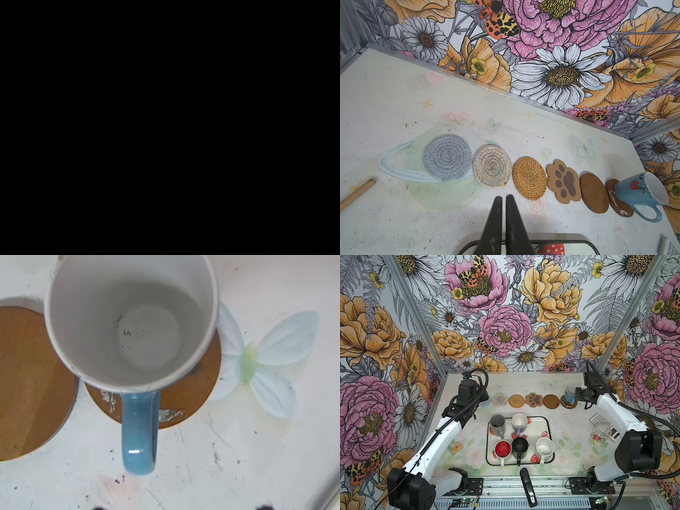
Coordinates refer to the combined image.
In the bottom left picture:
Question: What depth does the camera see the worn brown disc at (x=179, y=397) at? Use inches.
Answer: 9.9 in

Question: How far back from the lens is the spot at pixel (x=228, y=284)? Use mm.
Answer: 268 mm

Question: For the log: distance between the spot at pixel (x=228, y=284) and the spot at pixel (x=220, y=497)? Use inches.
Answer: 6.2 in

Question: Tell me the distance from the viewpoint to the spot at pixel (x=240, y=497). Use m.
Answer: 0.261 m

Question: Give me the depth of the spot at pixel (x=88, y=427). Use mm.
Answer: 266 mm

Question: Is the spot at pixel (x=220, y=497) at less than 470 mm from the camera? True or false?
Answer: true

